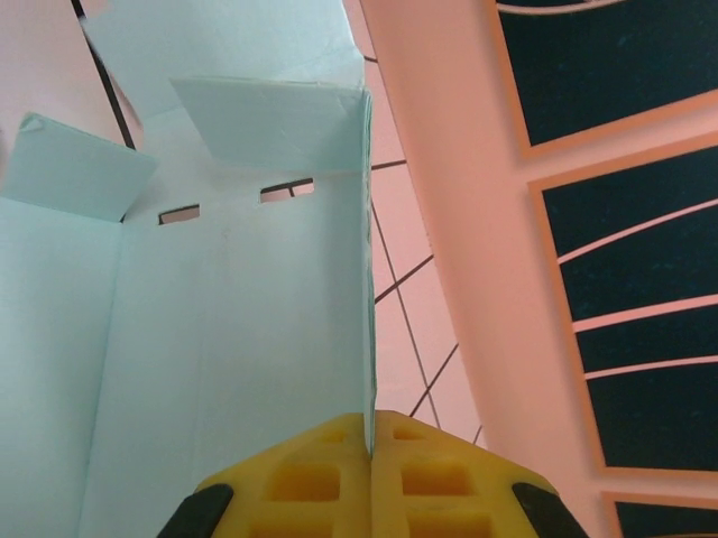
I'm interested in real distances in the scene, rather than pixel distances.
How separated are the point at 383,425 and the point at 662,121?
1.368ft

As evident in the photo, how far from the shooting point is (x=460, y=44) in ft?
1.398

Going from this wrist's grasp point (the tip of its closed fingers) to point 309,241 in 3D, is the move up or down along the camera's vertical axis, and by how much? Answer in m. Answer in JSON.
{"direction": "up", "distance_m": 0.045}

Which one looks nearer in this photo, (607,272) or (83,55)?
(83,55)

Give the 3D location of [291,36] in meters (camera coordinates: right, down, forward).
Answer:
(-0.024, -0.084, 0.155)

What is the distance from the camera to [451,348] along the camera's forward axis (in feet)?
1.502

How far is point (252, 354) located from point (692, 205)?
40.9cm

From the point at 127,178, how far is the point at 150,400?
0.082m

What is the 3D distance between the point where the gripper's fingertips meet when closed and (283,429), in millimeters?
45

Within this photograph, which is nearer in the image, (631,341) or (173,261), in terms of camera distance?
(173,261)

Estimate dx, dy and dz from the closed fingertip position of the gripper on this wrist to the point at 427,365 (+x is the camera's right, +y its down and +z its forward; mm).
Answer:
(61, 49, 310)

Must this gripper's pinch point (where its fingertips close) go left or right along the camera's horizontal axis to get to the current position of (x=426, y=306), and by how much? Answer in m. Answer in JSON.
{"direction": "right", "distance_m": 0.063}

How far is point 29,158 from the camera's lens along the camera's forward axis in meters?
0.142

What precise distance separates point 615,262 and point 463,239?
14.6 centimetres

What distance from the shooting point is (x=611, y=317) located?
0.433m

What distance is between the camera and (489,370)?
0.503 metres

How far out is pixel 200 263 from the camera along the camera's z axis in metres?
0.163

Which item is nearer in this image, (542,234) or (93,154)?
(93,154)

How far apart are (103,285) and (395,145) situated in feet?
1.041

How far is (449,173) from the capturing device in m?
0.464

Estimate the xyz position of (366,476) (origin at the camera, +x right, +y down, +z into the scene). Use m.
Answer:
(0.001, 0.030, 0.065)

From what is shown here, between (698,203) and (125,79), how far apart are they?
0.436 meters

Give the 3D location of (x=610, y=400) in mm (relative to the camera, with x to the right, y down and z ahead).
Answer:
(261, 132, 455)

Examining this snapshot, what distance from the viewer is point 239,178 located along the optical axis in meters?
0.164

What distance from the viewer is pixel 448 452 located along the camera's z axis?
0.235 feet

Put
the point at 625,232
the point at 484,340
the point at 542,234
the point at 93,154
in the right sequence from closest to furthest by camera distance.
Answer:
the point at 93,154 → the point at 625,232 → the point at 542,234 → the point at 484,340

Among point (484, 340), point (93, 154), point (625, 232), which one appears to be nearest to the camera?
point (93, 154)
